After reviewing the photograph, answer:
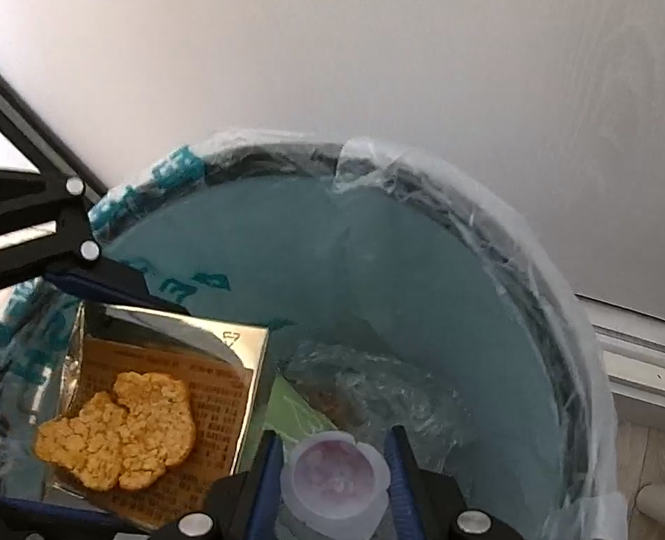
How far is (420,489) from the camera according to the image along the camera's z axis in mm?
83

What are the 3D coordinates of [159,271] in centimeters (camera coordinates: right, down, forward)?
(-9.5, -0.2, 22.3)

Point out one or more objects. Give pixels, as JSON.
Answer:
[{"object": "box", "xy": [225, 383]}, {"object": "white wall", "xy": [406, 21]}, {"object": "small white cup", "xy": [336, 487]}, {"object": "cracker", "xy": [120, 431]}]

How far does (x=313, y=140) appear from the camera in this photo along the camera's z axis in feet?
0.589

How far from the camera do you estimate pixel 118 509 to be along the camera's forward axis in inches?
5.04

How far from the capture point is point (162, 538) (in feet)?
0.210

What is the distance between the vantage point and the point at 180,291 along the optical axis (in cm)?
24.3

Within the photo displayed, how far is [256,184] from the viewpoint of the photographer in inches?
7.71

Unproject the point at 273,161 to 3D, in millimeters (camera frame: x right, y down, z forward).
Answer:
(-26, -49, 187)

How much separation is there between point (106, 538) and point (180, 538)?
8.3cm

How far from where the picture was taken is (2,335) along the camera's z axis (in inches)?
6.78

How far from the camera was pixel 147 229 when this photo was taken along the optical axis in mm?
200
